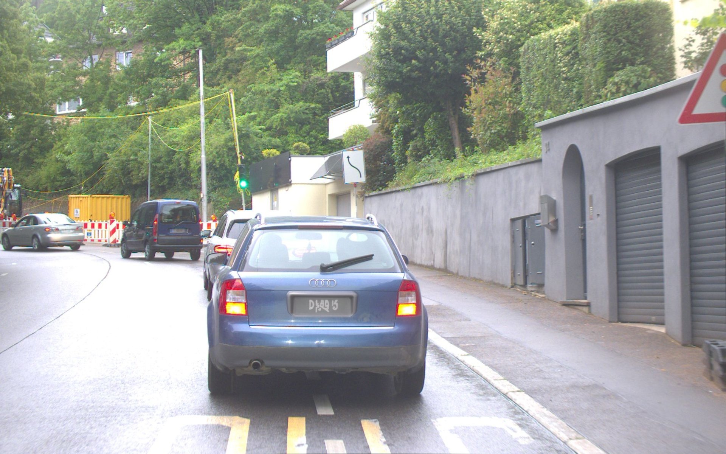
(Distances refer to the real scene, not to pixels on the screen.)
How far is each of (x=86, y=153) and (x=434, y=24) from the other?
4063 cm

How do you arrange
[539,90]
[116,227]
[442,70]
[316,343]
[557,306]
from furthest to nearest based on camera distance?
[116,227] → [442,70] → [539,90] → [557,306] → [316,343]

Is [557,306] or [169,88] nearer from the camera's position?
[557,306]

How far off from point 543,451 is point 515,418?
1.37 m

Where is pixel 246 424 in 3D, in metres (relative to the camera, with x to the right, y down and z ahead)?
(-0.80, 1.40, 9.05)

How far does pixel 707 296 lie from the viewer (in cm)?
1346

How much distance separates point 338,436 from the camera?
8.59m

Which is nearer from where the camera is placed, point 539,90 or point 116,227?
point 539,90

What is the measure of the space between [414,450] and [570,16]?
64.8 feet

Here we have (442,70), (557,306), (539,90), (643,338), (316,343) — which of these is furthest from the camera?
(442,70)

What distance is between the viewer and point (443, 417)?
9525 millimetres

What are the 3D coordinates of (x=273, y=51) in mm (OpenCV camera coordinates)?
(-4110, -7956, 60863)

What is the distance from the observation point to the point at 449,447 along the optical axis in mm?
8374

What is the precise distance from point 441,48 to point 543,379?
19.6m

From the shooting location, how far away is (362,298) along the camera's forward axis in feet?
31.1

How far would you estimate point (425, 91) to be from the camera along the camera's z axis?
3155 cm

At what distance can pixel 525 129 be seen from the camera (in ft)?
87.1

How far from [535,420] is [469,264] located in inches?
640

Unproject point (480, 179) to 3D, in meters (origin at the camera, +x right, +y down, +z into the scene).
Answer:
(2.27, -0.80, 24.48)

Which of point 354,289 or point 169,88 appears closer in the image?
point 354,289

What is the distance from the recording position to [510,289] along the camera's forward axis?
21.9 metres

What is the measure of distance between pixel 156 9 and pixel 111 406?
60535mm

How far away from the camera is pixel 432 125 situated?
110 ft
